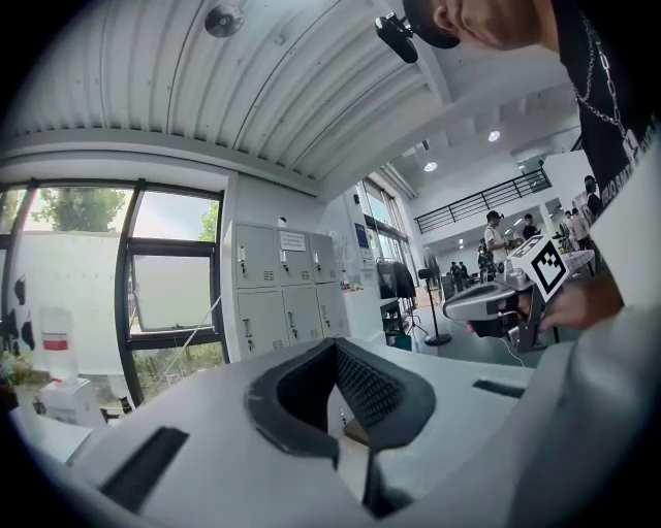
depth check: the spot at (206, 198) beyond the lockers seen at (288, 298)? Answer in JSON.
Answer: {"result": true}
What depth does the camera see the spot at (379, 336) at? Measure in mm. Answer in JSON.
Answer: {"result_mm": 1540}
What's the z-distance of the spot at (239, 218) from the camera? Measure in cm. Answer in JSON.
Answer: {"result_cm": 137.6}
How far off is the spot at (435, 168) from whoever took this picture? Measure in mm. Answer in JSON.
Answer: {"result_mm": 5616}
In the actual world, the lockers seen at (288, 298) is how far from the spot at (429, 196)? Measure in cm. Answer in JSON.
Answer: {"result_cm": 757.1}
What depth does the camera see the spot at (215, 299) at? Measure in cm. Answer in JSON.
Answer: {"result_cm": 125.1}
